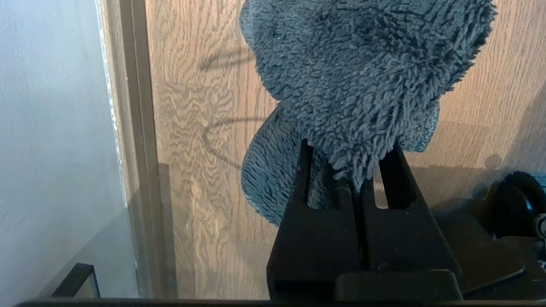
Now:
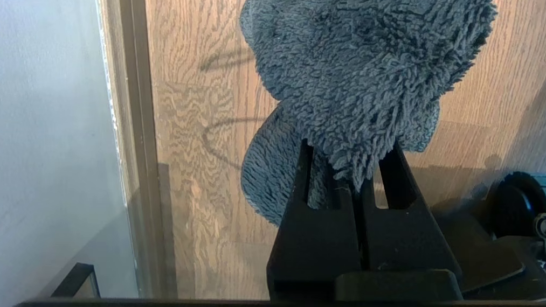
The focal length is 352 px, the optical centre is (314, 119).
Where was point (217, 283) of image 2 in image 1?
[217, 282]
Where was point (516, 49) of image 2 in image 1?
[516, 49]
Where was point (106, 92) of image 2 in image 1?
[106, 92]
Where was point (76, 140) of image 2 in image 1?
[76, 141]
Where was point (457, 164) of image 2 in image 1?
[458, 164]
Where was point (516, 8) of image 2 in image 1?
[516, 8]
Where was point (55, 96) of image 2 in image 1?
[55, 96]
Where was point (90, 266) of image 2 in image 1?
[90, 266]
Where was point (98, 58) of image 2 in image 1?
[98, 58]
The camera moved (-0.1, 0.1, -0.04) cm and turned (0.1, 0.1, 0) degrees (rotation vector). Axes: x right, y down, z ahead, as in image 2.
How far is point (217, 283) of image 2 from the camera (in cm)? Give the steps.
In image 1: (217, 282)
Lens distortion: small
Corrected for the turn = (217, 282) rotated by (-0.1, -0.1, 0) degrees = (216, 283)
Parallax in x = 216 − 217 = -1 px, too small to triangulate
Depth ≈ 71.7 cm
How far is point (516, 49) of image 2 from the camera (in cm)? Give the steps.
In image 1: (516, 49)
Lens distortion: small
Corrected for the turn = (516, 49) rotated by (-0.1, -0.1, 0) degrees = (515, 50)
Parallax in x = 515 − 516 = -1 px, too small to triangulate
Depth ≈ 48.1 cm
